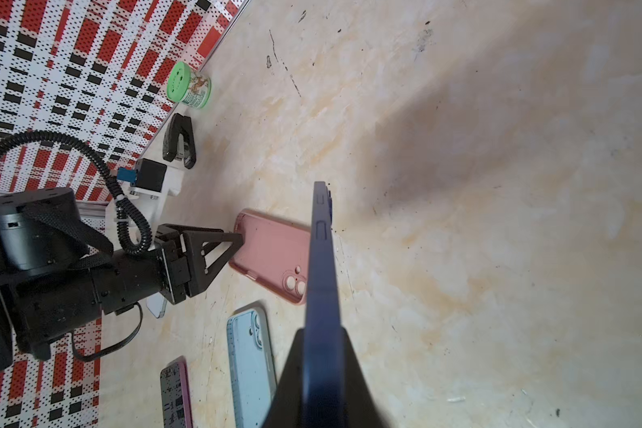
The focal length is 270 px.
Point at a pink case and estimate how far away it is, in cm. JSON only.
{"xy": [271, 256], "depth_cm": 33.4}
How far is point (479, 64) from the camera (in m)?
0.218
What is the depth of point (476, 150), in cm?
21.1
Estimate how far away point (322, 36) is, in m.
0.339
